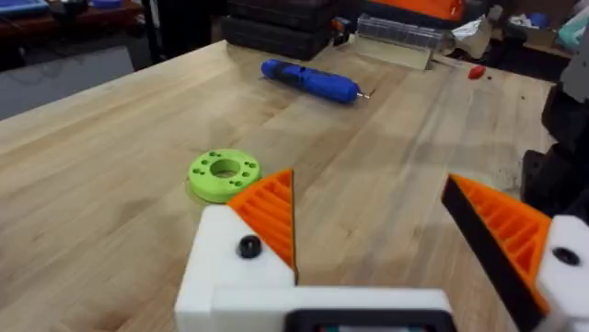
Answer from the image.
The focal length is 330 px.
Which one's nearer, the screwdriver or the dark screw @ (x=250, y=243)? The dark screw
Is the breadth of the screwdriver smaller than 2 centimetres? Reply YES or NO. NO
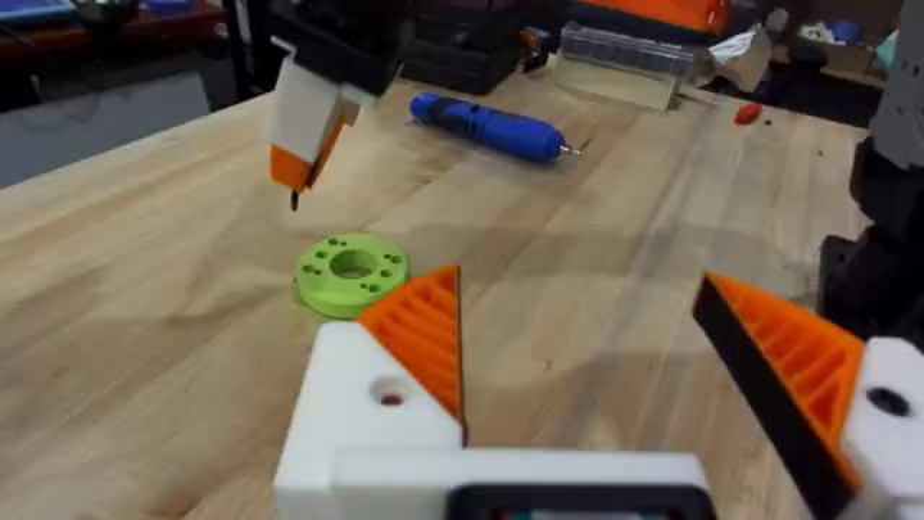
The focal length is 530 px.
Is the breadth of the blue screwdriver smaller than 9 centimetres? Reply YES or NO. YES
